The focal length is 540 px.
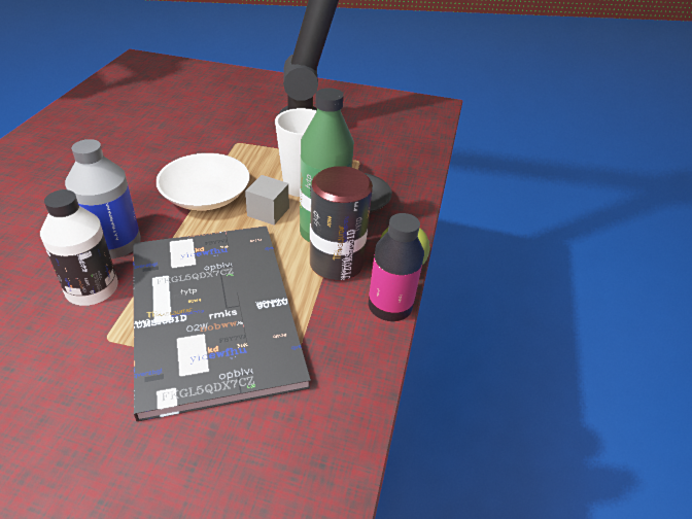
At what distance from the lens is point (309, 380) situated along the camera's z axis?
52.3 centimetres

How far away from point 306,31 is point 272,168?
0.656 feet

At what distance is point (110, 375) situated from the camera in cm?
52.7

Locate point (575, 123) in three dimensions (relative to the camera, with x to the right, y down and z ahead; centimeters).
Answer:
(96.9, -57.9, 237.7)

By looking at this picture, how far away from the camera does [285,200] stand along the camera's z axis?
724 mm

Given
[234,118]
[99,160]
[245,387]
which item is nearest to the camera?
[245,387]

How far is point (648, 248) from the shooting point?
177.8cm

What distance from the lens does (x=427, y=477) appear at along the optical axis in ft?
3.81

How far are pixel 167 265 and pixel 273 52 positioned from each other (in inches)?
94.64

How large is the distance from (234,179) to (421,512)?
0.77m

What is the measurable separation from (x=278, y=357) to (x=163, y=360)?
11.3 cm

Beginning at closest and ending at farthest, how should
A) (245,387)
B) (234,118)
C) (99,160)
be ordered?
(245,387) < (99,160) < (234,118)

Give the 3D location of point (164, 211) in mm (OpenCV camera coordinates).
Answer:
(-246, -65, 722)

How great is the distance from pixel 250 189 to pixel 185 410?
30.5cm

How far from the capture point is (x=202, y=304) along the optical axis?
0.58 metres

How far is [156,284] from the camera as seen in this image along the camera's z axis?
602 mm

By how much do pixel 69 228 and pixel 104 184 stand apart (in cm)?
7.7

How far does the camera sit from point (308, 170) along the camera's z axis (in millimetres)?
624

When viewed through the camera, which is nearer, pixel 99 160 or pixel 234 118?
pixel 99 160

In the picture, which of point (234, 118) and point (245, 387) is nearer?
point (245, 387)

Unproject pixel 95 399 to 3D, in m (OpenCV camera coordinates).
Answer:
(-0.239, 0.133, 0.506)

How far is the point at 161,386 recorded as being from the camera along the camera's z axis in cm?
50.5
